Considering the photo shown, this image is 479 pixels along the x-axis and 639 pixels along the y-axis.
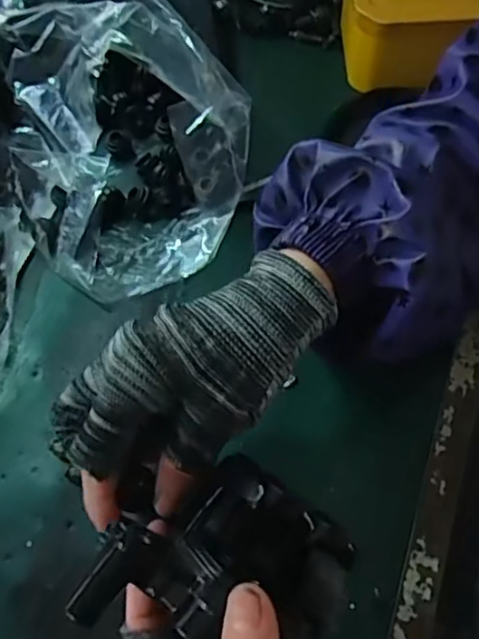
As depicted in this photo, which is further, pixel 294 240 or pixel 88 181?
pixel 88 181

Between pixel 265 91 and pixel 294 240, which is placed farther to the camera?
pixel 265 91

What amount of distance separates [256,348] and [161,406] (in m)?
0.04

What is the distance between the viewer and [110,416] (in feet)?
0.75

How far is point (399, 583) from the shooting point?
30.1cm

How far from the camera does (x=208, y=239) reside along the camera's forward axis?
391mm

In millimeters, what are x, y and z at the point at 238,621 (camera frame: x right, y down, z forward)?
(0, 96, 193)

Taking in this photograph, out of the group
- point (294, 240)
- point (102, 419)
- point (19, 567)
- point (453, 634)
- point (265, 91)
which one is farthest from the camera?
point (265, 91)

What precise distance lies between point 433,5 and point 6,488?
0.39 m

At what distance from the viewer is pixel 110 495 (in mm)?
233

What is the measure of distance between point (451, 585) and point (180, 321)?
0.26 metres

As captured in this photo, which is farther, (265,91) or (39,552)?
(265,91)

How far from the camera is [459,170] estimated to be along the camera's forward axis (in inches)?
10.44

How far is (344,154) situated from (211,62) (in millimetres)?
176

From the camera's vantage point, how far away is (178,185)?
0.41m

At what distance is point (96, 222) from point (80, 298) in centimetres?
5.0

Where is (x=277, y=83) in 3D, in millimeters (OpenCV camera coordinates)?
(28, -173, 453)

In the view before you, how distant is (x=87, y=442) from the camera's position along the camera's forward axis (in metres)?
0.23

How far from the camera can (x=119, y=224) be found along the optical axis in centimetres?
40.8

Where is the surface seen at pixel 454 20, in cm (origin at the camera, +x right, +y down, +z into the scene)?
(13.6, -19.0, 39.2)

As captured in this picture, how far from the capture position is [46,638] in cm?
29.6

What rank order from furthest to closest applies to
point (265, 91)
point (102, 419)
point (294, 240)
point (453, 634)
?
point (265, 91) → point (453, 634) → point (294, 240) → point (102, 419)

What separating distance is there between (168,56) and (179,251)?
13.3 cm
